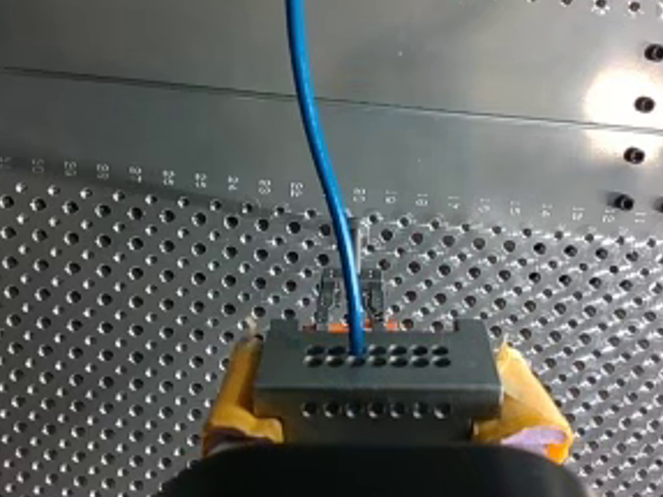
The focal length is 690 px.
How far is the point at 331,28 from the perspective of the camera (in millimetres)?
413

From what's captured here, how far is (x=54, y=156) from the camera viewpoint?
440 millimetres

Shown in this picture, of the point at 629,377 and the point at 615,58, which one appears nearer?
the point at 615,58

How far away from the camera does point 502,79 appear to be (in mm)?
417

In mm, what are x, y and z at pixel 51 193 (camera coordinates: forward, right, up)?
(448, -174, 34)

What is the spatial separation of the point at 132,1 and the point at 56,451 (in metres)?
0.31

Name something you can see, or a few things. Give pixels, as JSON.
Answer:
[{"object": "grey connector", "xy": [377, 373]}]

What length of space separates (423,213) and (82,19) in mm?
232

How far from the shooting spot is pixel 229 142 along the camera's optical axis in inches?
17.08

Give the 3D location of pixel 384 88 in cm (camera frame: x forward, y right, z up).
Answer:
(42.1, 3.2, 9.6)

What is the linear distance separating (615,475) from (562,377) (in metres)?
0.09

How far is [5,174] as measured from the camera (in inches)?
17.52

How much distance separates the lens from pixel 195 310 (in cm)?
46.8

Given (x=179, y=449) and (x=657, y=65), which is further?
(x=179, y=449)

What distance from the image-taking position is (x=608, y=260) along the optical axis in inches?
17.51

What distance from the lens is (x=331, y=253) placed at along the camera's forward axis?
0.45 metres

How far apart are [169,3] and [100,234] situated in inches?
5.85
